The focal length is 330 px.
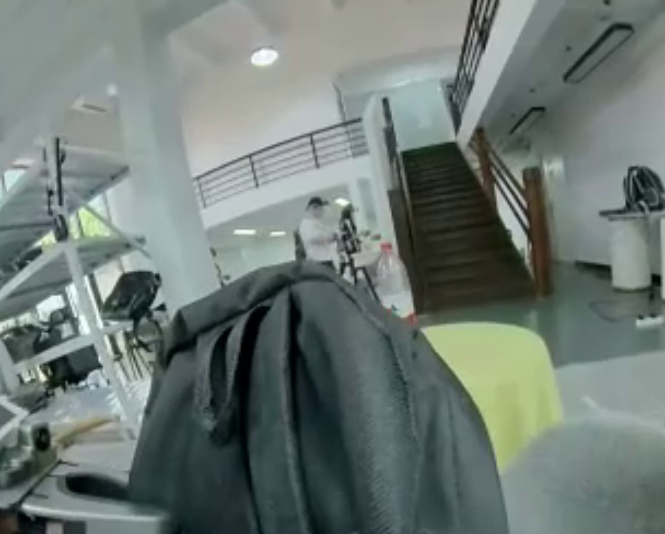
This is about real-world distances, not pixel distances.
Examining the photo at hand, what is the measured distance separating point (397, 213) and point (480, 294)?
1.245 m

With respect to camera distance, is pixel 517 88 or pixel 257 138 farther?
pixel 257 138

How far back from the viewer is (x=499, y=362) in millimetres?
689

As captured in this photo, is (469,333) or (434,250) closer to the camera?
(469,333)

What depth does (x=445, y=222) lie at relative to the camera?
456.5 cm

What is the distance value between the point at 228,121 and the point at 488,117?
5447 mm

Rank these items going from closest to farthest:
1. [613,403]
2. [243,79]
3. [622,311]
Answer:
[613,403], [622,311], [243,79]

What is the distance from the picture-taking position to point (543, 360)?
0.675 m

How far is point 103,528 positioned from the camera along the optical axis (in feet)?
0.488

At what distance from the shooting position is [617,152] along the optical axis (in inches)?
119.21

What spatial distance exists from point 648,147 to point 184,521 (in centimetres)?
417.3

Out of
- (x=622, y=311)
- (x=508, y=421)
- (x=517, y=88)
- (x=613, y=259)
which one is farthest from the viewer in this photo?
(x=517, y=88)

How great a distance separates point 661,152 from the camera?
2.283 m

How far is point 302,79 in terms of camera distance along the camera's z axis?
7.048m

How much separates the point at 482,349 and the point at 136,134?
1.925 m

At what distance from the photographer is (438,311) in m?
3.227

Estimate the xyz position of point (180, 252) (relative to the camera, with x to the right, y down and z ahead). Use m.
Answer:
(-0.764, -0.095, 1.685)

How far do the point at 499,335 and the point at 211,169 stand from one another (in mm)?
8089

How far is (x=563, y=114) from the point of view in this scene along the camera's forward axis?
13.757ft

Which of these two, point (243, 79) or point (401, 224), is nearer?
point (401, 224)

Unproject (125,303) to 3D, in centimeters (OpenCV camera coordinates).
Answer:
(-101.3, 12.7, 154.7)

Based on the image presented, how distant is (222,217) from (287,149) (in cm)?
216.0

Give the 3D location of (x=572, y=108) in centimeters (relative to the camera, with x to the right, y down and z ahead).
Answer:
(312.3, -242.3, 390.1)
